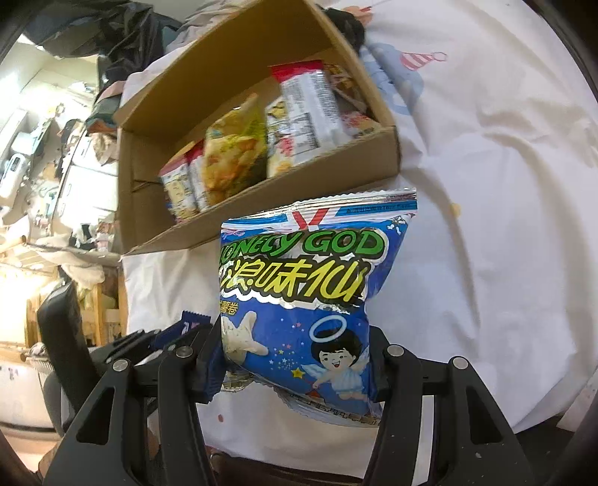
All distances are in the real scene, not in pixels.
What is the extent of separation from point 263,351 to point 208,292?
19.6cm

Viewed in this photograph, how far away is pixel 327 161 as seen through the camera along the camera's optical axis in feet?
0.36

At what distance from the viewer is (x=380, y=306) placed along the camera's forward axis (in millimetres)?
152

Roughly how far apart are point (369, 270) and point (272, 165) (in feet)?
0.38

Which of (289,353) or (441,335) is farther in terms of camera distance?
(441,335)

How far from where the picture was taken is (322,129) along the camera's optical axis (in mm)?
131

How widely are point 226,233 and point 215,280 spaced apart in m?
0.16

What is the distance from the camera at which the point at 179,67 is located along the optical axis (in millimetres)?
168

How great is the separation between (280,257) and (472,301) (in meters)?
0.13

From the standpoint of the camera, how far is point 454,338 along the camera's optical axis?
0.12 metres

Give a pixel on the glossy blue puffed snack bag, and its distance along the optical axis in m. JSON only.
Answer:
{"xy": [299, 299], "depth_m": 0.078}

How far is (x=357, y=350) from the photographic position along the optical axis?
70mm

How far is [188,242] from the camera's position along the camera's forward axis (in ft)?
0.78

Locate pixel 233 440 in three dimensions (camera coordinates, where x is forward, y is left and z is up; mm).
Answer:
(195, 67, -225)

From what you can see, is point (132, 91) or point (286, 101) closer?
point (286, 101)

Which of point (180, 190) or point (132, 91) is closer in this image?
point (180, 190)

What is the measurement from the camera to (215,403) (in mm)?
217

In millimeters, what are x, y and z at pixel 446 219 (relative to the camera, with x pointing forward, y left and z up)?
(133, -109, 21)
